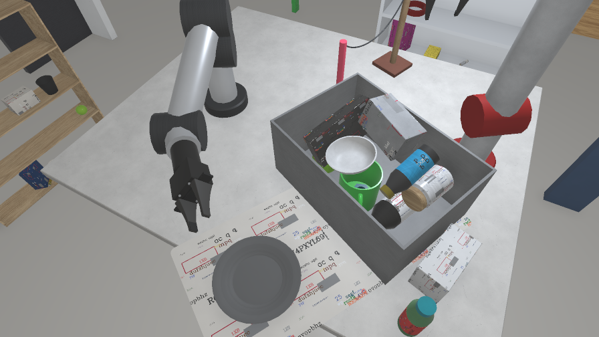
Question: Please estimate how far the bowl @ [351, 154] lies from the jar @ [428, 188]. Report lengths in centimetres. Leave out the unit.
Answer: 18

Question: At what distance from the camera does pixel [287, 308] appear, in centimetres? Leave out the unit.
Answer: 66

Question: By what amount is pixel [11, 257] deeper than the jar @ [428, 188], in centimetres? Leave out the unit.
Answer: 106

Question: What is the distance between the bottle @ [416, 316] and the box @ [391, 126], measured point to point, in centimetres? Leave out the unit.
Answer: 35

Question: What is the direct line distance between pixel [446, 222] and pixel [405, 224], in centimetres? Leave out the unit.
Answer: 11

